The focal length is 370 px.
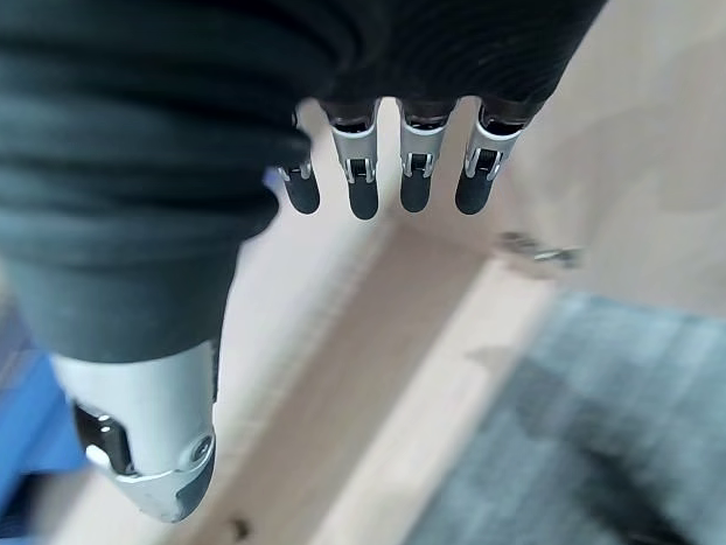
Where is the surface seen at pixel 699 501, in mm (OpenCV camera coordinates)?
(396, 269, 426)

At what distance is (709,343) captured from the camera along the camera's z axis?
483mm

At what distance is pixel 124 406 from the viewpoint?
0.059 m

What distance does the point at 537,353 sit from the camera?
1.883ft

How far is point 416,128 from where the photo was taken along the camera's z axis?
0.147m

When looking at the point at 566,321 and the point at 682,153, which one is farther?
the point at 566,321

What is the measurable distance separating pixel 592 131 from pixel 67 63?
0.302 m

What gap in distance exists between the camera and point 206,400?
7.0 cm

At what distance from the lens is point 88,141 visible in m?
0.038

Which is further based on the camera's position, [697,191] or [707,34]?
[697,191]

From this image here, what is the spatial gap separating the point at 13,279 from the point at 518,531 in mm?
647

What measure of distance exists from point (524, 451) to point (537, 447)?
0.063 feet

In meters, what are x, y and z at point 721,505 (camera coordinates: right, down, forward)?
(0.413, 0.269, 0.413)

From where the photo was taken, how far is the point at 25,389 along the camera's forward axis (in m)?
0.246

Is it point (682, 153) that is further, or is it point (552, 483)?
point (552, 483)

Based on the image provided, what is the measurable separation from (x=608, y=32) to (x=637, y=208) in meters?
0.158

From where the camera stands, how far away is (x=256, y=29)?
0.136 ft

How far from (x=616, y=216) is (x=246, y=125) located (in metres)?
0.365

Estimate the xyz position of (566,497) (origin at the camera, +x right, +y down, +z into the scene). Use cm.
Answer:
(27.7, 30.7, 49.6)

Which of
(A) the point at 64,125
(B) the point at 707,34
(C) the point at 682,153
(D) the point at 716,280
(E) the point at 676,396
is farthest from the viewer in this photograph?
(E) the point at 676,396

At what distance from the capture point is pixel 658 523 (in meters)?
0.436

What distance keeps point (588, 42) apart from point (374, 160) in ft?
0.482

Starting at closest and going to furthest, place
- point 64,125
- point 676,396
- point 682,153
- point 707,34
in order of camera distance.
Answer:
point 64,125 < point 707,34 < point 682,153 < point 676,396
